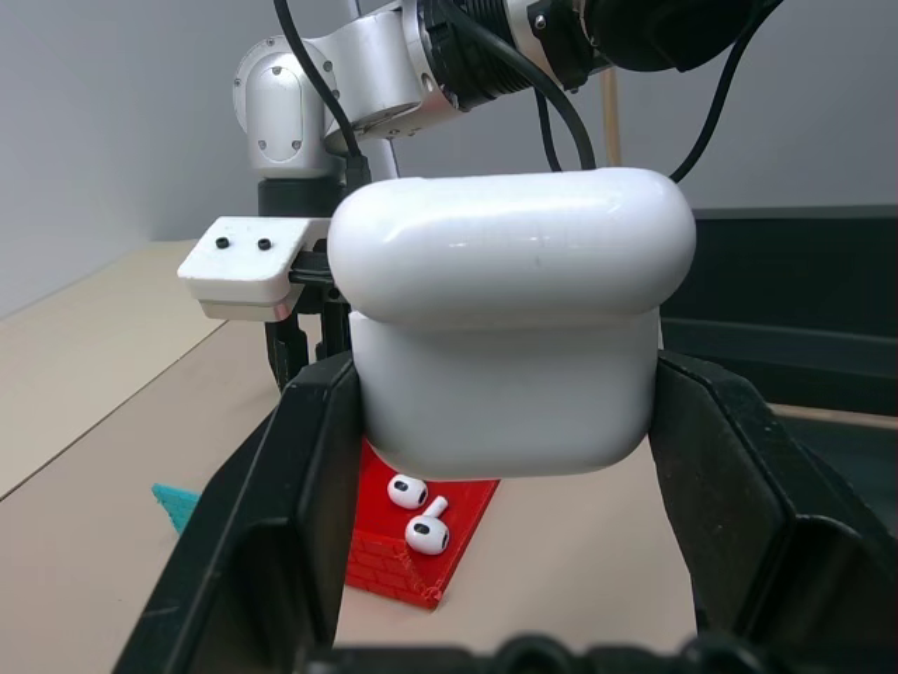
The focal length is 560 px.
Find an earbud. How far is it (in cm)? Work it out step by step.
Position in the image: (425, 532)
Edge pixels: (427, 509), (427, 553)
Size in pixels = 553 − 509 = 44 px
Actual size ≈ 1.9 cm
Depth = focal length × actual size / size in pixels = 560 × 1.9 / 44 = 24.2 cm
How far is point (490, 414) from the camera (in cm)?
8.9
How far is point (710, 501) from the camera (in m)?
0.07
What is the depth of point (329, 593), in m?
0.07
